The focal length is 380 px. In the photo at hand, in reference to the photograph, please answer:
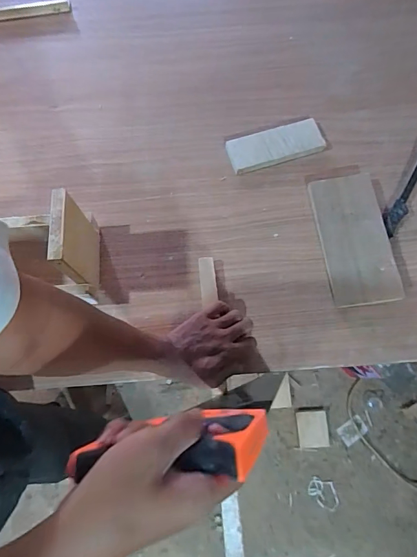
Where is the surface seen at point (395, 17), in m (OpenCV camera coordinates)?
(0.367, -0.513, 0.726)

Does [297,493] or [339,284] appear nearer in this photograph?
[339,284]

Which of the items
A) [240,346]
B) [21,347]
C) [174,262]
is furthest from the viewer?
[174,262]

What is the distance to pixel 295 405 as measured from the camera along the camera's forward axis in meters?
1.257

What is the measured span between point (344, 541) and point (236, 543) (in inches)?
34.08

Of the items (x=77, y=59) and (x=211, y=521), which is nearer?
(x=77, y=59)

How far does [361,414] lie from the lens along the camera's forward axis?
1269 millimetres

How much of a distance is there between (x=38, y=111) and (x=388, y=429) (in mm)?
1294

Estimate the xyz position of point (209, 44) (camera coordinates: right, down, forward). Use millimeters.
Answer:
(2, -464, 718)

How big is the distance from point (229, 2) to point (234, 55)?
150 millimetres

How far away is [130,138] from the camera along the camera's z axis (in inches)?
25.97

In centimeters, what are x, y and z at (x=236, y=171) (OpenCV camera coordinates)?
(4.7, -18.5, 64.6)

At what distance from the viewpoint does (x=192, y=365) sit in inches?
20.75

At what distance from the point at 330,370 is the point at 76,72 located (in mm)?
1103

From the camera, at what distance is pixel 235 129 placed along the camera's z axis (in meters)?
0.672

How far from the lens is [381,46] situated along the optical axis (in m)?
0.719

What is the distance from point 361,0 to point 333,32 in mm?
99

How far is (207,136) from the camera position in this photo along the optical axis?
0.666 metres

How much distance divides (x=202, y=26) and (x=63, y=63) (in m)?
0.286

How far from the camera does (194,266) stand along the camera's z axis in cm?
60.7

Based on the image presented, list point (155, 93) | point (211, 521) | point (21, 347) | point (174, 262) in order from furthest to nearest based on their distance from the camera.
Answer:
point (211, 521), point (155, 93), point (174, 262), point (21, 347)

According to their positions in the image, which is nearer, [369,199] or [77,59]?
[369,199]

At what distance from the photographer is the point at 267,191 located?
0.637 metres
